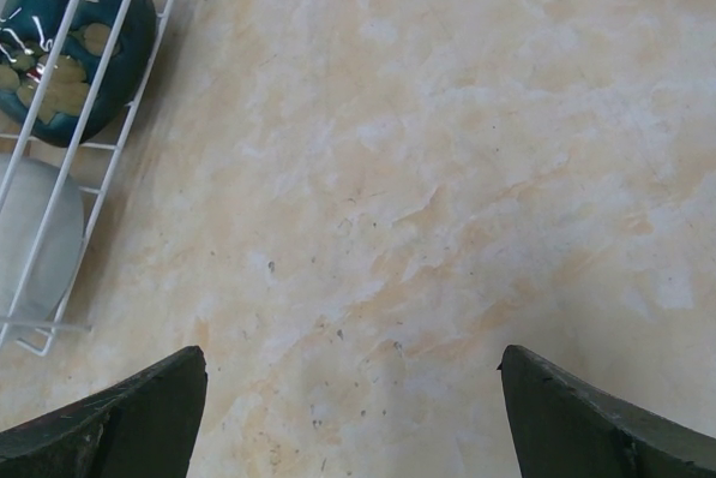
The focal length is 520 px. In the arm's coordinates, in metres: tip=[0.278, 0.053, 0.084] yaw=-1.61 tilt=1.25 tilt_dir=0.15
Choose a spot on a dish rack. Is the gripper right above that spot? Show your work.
Dish rack: pixel (25, 332)
Going straight down, the gripper lands at: (444, 385)
Offset right in the image ~ -0.237 m
Offset up in the image ~ 0.040 m
Image right, in the arm's axes = (cos(yaw), sin(yaw)) = (cos(-1.61), sin(-1.61)) = (-0.039, -0.999)
Image up, in the arm's axes = (-sin(yaw), cos(yaw)) = (0.999, -0.039)
Move = offset right * image right + offset up * image up = -0.237 * (-0.039, -0.999) + 0.040 * (0.999, -0.039) = (0.049, 0.235) m
New position = tip + move = (0.278, 0.053) + (0.049, 0.235) = (0.327, 0.288) m
Length of the move = sqrt(0.049**2 + 0.235**2) = 0.240 m
Lined up (within 0.02 m)? 0.240 >= 0.02, so no
